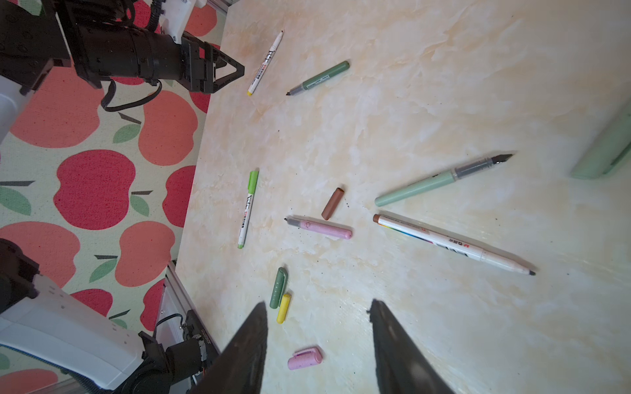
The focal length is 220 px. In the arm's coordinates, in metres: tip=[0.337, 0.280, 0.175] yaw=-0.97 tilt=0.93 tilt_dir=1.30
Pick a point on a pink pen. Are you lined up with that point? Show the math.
Pink pen: pixel (325, 229)
Going straight down, the gripper lands at: (425, 267)
Gap right in the picture ≈ -0.115 m
Gap up in the picture ≈ 0.037 m
Picture right, in the arm's axes = (cos(yaw), sin(yaw)) = (cos(-0.97), sin(-0.97)) = (0.565, -0.825)
Picture up, in the arm's axes = (-sin(yaw), cos(yaw)) = (0.825, 0.565)
Move = gap right × picture right + gap up × picture up = -0.115 × (0.565, -0.825) + 0.037 × (0.825, 0.565) = (-0.034, 0.116) m
Goal = tip + move = (0.337, 0.280) + (-0.034, 0.116) = (0.303, 0.396) m
Length of the move = √((-0.034)² + 0.116²) = 0.121 m
Lined up (within 0.02 m)? 0.121 ≥ 0.02, so no
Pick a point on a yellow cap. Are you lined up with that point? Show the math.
Yellow cap: pixel (286, 298)
Going straight down, the gripper lands at: (425, 267)
Gap right in the picture ≈ -0.193 m
Gap up in the picture ≈ -0.057 m
Picture right, in the arm's axes = (cos(yaw), sin(yaw)) = (cos(-0.97), sin(-0.97)) = (0.565, -0.825)
Picture up, in the arm's axes = (-sin(yaw), cos(yaw)) = (0.825, 0.565)
Move = gap right × picture right + gap up × picture up = -0.193 × (0.565, -0.825) + (-0.057) × (0.825, 0.565) = (-0.156, 0.127) m
Goal = tip + move = (0.337, 0.280) + (-0.156, 0.127) = (0.181, 0.407) m
Length of the move = √((-0.156)² + 0.127²) = 0.201 m
Lined up (within 0.02 m)? 0.201 ≥ 0.02, so no
